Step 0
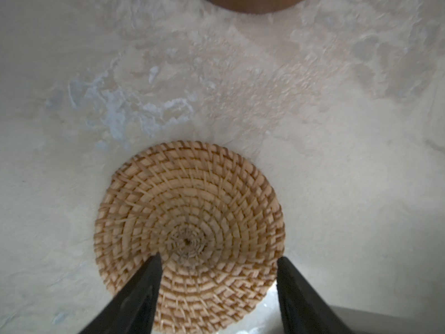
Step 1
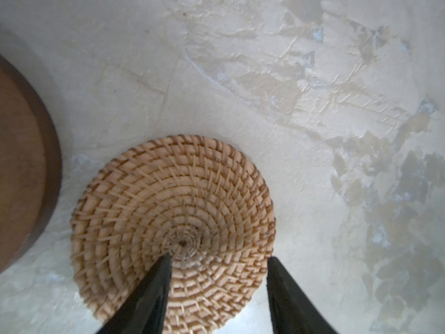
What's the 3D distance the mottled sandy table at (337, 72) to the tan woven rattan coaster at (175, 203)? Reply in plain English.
The distance from the mottled sandy table at (337, 72) to the tan woven rattan coaster at (175, 203) is 127 mm.

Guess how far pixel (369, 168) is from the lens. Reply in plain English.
The scene depth at pixel (369, 168) is 138 mm.

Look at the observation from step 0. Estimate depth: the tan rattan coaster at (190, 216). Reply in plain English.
The image puts the tan rattan coaster at (190, 216) at a depth of 106 mm.

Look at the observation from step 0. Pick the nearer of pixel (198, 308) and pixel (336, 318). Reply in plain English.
Of pixel (198, 308) and pixel (336, 318), nearest the camera position is pixel (336, 318).

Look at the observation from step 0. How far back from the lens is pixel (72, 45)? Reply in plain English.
The range from the camera to pixel (72, 45) is 94 mm.

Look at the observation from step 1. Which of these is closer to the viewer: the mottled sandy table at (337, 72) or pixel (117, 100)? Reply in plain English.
Depth-wise, of the mottled sandy table at (337, 72) and pixel (117, 100), the nearer is pixel (117, 100).

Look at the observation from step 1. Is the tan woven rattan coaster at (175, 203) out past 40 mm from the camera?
Yes

